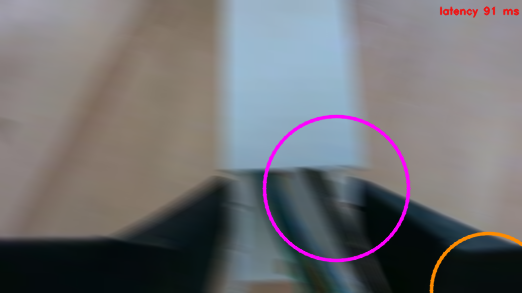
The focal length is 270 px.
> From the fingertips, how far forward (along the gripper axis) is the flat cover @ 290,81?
0.6 centimetres
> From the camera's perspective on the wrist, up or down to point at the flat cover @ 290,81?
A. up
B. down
A
